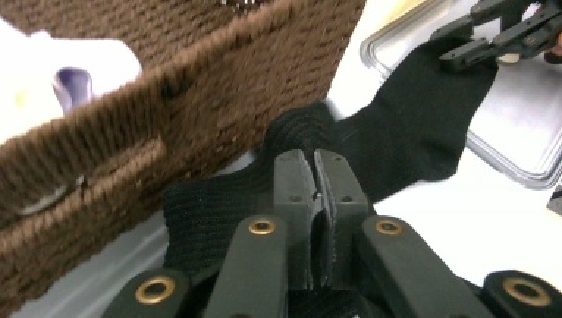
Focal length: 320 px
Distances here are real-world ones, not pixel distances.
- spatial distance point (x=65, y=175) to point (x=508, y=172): 0.298 m
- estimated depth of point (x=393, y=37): 0.327 m
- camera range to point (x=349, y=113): 0.266 m
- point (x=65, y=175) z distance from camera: 0.108 m
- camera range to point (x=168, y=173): 0.178 m
